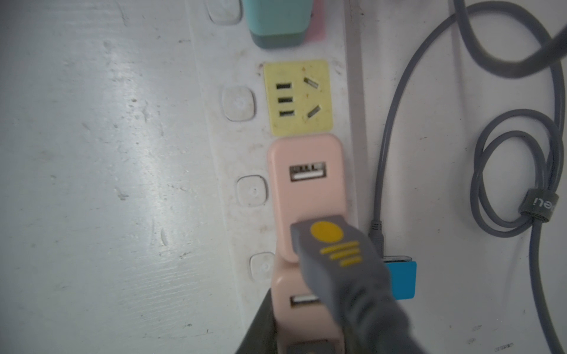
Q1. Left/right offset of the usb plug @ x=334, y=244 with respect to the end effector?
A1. 0.7cm to the right

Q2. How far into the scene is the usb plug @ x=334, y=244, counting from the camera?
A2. roughly 6.2cm

